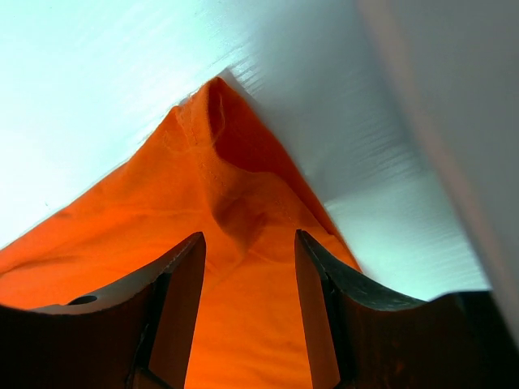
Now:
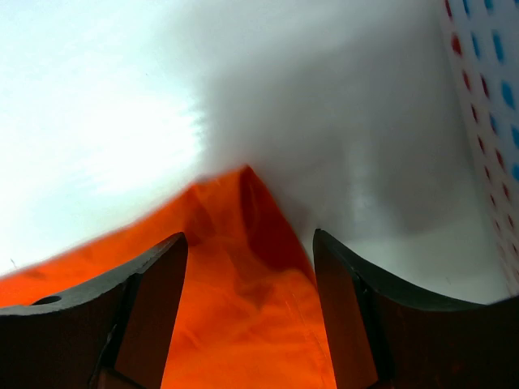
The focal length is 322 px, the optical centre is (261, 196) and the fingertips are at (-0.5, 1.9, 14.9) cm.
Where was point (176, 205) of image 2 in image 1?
[162, 131]
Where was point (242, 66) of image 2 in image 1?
out of view
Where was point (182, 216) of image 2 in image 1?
[170, 142]
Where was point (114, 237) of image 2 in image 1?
[117, 171]
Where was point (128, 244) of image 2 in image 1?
[129, 175]
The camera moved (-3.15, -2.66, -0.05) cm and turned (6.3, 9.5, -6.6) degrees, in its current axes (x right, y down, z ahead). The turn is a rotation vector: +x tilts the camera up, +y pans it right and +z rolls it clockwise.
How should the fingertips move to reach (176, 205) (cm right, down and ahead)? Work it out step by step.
In image 1: (162, 131)
Lens distortion: small
Corrected for the turn = (162, 131) rotated by (-6.3, -9.5, 6.6) degrees = (109, 150)
Shift in x = 109 - 176 = -67 px
Pixels from centre = 109 - 261 = -152 px
Depth = (focal length * move right - pixels from centre * move ahead) / shift = (322 * (-3.15) - (-152) * (-0.05)) / (-67) = (-1014.3 - 7.6) / (-67) = -1021.9 / (-67) = 15.3 cm
Right of the camera = (x - centre x) * depth / focal length = (176 - 261) * 15.3 / 322 = -4.0 cm
Down from the camera = (y - centre y) * depth / focal length = (205 - 196) * 15.3 / 322 = 0.4 cm
Offset = (right, down, depth) - fingertips = (-4.0, 0.4, 15.3) - (-0.5, 1.9, 14.9) = (-3.5, -1.5, 0.4) cm
Between the fingers? maybe
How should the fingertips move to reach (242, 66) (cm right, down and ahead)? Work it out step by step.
In image 1: out of view, so can't triangulate
Estimated depth ~ 12.9 cm
Right of the camera = (x - centre x) * depth / focal length = (242 - 261) * 12.9 / 322 = -0.8 cm
Down from the camera = (y - centre y) * depth / focal length = (66 - 196) * 12.9 / 322 = -5.2 cm
Offset = (right, down, depth) - fingertips = (-0.8, -5.2, 12.9) - (-0.5, 1.9, 14.9) = (-0.3, -7.1, -2.0) cm
Between the fingers? no
